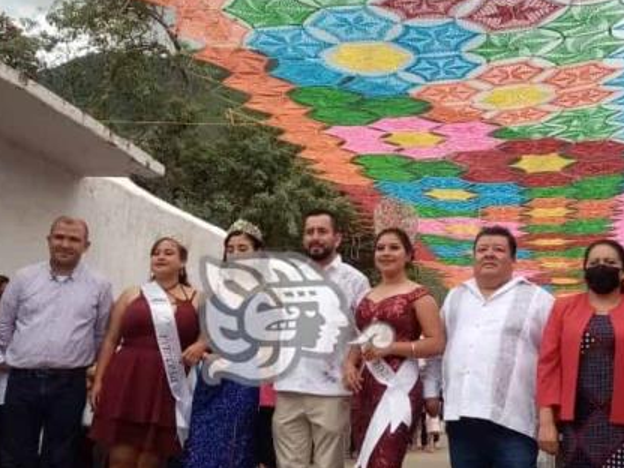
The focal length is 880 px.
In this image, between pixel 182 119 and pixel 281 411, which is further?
pixel 182 119

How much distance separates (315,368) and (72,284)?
1.18 metres

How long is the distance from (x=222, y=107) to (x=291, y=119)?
30.2 inches

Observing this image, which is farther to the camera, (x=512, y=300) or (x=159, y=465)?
(x=159, y=465)

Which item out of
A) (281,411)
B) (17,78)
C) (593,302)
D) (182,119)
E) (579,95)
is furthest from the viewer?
(182,119)

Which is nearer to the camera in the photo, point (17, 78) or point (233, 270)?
point (233, 270)

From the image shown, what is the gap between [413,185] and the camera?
1100 cm

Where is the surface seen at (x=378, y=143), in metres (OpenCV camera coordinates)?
(0.72, -0.97, 9.45)

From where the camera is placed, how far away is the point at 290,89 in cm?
818

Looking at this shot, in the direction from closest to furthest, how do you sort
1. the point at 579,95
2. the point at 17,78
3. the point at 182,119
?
1. the point at 17,78
2. the point at 579,95
3. the point at 182,119

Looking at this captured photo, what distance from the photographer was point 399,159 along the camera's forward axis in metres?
9.97

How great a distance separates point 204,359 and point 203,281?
17.0 inches

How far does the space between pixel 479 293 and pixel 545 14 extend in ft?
11.5

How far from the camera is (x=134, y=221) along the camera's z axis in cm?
898

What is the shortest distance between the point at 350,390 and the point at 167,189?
531 inches

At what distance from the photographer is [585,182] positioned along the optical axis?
10.4 meters

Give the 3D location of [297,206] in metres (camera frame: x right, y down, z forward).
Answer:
(-0.25, -0.50, 16.15)

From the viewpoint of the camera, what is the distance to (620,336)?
9.59 feet

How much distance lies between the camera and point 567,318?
10.1 ft

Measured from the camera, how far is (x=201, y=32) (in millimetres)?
7167

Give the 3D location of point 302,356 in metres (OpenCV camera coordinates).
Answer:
(-0.04, 0.52, 3.72)

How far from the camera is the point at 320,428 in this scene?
3.69 meters

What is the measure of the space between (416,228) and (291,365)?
9071 mm
